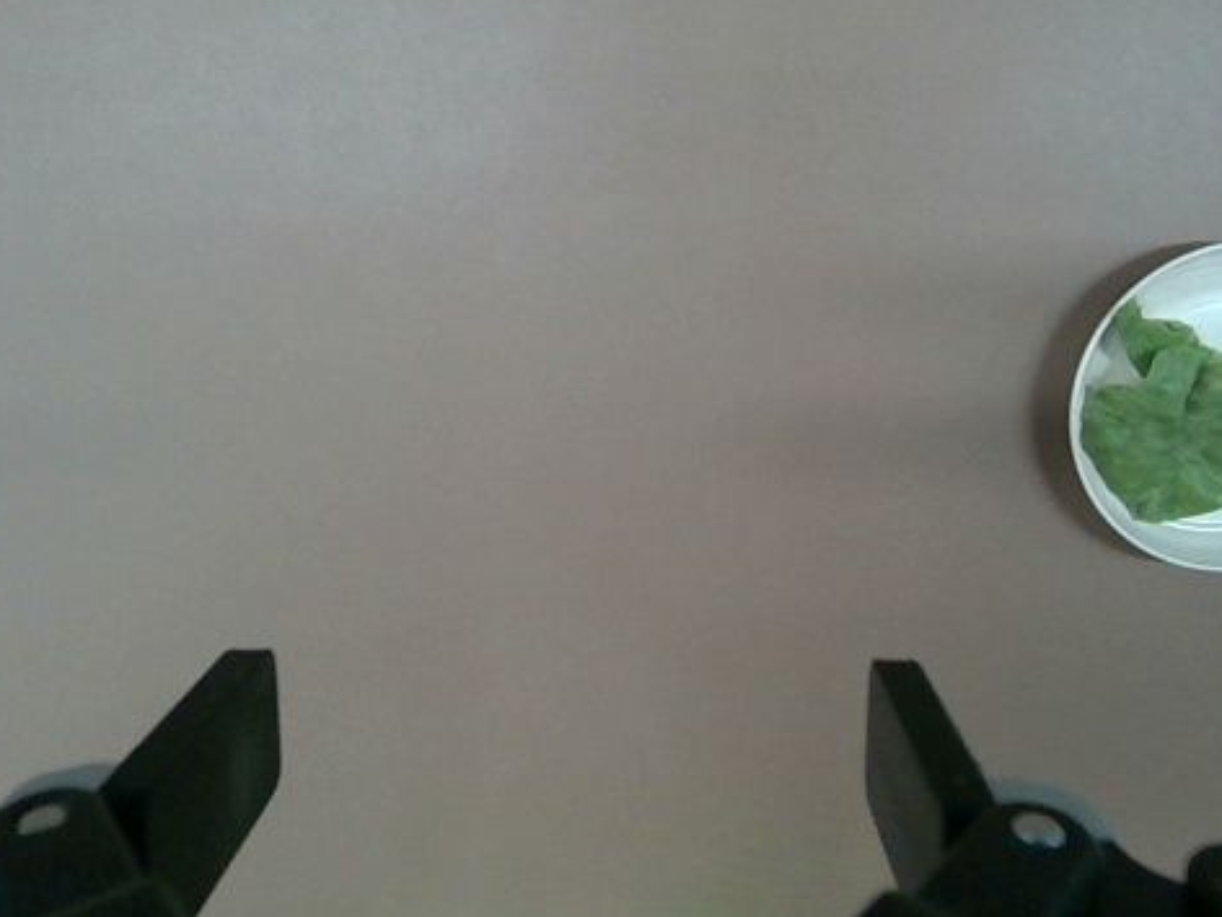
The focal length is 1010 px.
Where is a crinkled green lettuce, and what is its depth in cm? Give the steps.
Position in the image: (1174, 436)
Endpoints: (1146, 519), (1205, 348)
Size in pixels = √((1205 − 1146)² + (519 − 348)²) = 181 px
Real size ≈ 10.9 cm
Distance = focal length × real size / size in pixels = 1010 × 10.9 / 181 = 60.8 cm
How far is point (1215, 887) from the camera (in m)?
0.095
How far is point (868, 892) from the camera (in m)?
0.662
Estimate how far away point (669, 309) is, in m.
0.606
